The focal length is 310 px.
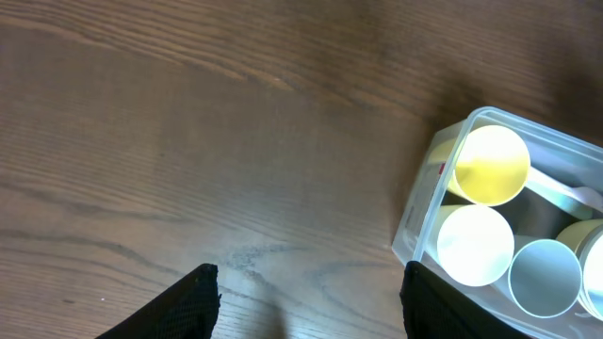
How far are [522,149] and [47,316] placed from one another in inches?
22.16

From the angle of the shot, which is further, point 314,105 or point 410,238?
point 314,105

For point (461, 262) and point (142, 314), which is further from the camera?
point (461, 262)

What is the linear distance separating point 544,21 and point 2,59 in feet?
2.185

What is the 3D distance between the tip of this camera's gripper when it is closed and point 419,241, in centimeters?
22.3

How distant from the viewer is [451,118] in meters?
0.381

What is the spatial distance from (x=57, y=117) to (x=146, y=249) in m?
0.191

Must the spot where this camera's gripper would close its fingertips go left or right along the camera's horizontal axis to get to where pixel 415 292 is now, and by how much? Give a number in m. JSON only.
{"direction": "right", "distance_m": 0.032}

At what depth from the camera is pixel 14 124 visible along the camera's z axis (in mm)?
363

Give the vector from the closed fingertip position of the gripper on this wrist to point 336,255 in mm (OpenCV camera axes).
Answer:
(42, 72, 283)

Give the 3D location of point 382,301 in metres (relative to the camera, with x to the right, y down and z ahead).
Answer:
(0.099, 0.165, 0.381)

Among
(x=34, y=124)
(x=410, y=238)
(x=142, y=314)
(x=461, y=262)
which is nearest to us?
(x=142, y=314)

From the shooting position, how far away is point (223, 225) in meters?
0.373

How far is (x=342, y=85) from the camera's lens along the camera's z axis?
376 mm

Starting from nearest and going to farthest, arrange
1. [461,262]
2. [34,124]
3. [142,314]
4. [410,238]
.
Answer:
[142,314] < [461,262] < [410,238] < [34,124]

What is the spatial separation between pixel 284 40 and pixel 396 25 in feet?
0.460

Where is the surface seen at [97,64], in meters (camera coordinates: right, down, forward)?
(-0.249, -0.128, 0.366)

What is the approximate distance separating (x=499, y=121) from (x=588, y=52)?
0.222 metres

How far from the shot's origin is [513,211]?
38.1cm

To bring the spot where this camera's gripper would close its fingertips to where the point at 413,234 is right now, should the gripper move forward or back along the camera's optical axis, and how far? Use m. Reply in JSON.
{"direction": "forward", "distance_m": 0.219}

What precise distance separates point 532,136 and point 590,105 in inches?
6.73

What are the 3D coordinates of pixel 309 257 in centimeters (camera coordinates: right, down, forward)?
(0.7, 10.8, 37.7)

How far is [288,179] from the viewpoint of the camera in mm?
375

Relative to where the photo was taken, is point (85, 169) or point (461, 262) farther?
point (85, 169)

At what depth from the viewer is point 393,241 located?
1.233 feet

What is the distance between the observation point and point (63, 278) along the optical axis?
1.204 ft

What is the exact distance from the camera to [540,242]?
300mm
